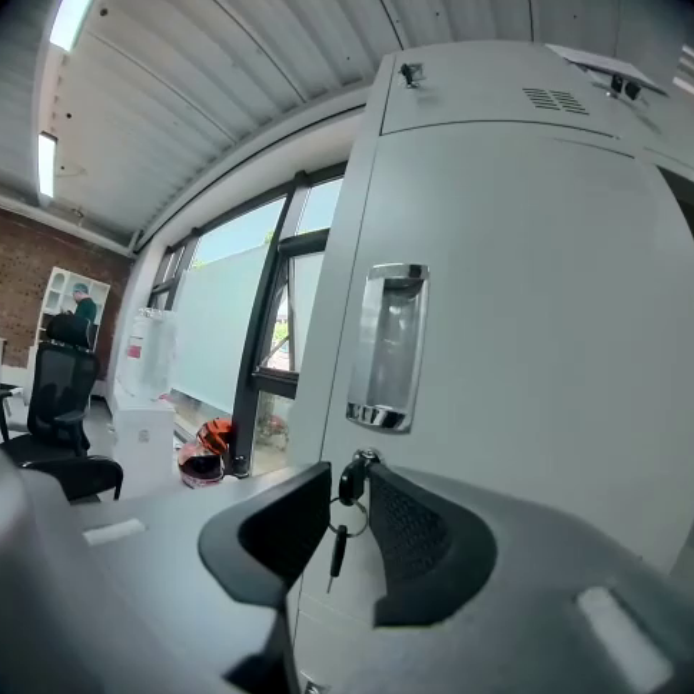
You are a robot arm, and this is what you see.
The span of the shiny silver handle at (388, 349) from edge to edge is four centimetres.
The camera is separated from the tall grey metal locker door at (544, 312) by nine centimetres.
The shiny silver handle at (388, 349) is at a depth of thirteen centimetres.
